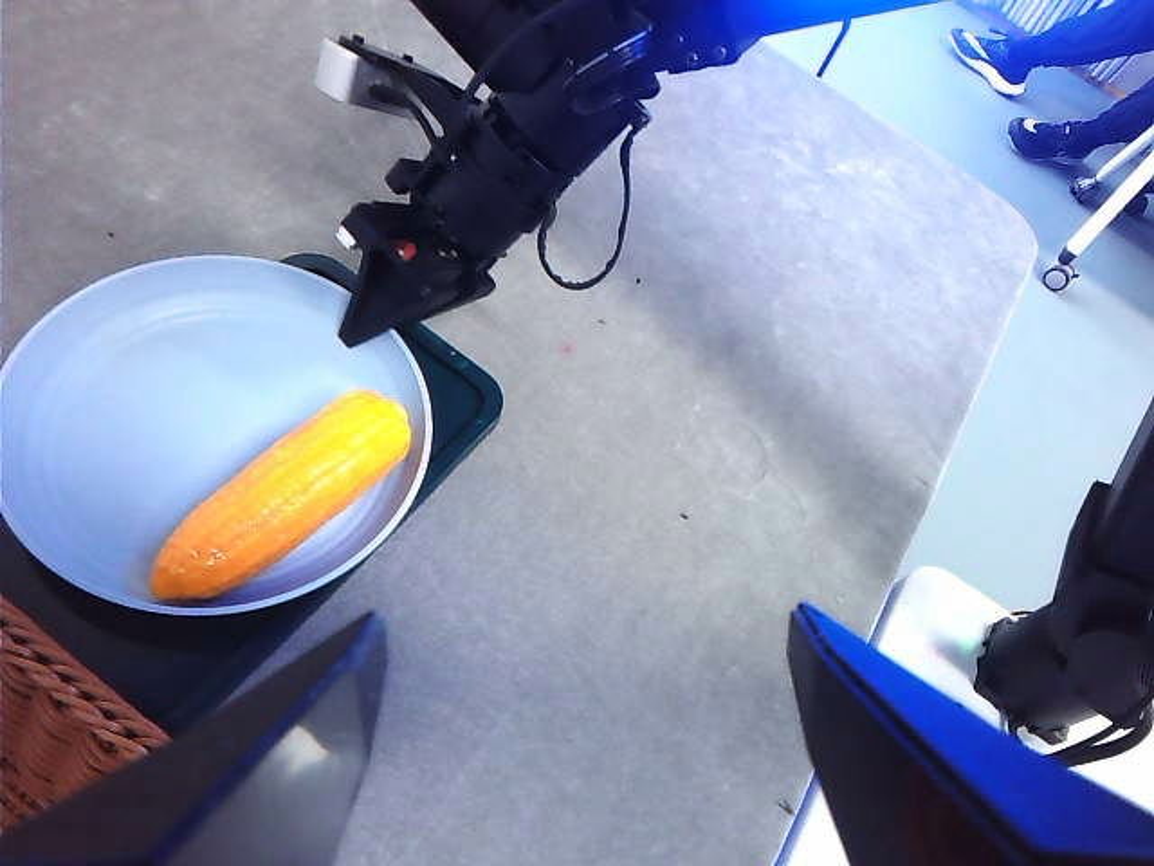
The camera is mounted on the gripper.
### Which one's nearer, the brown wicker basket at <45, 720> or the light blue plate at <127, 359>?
the brown wicker basket

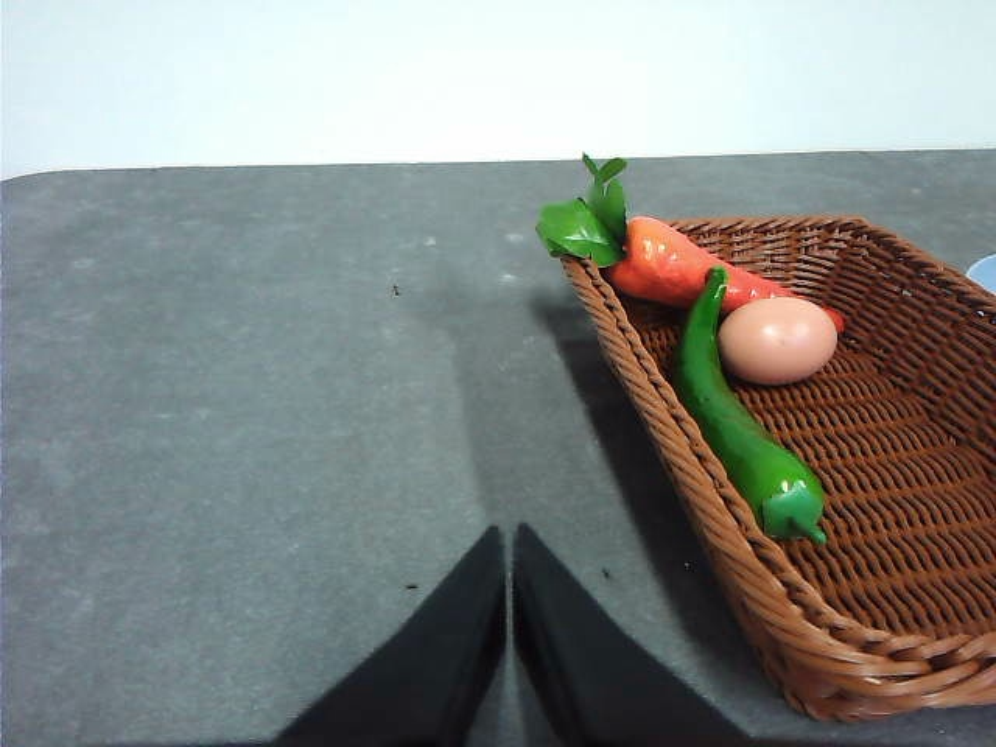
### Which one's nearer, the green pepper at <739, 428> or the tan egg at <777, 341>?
the green pepper

